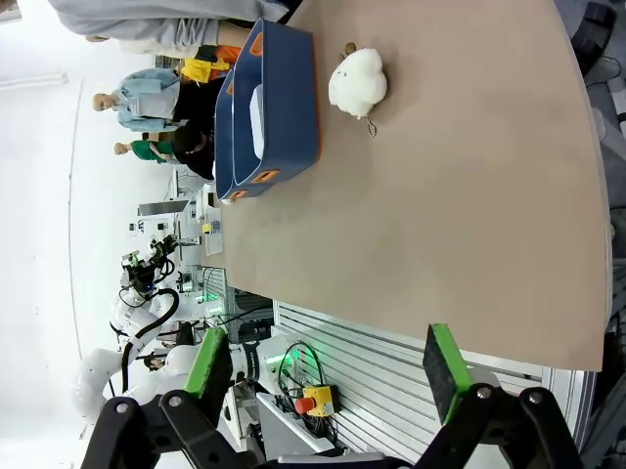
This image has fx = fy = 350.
Identify whichever of point (481, 217) and point (145, 165) lies farther from the camera.
point (145, 165)
Identify whichever of point (32, 138) and point (496, 93) lies farther from the camera.
point (32, 138)
Identify whichever of point (581, 150) and point (159, 179) lies farther from the camera.
point (159, 179)
Camera distance of point (64, 422) (meters)? No need to be exact. Digits only.
3.8
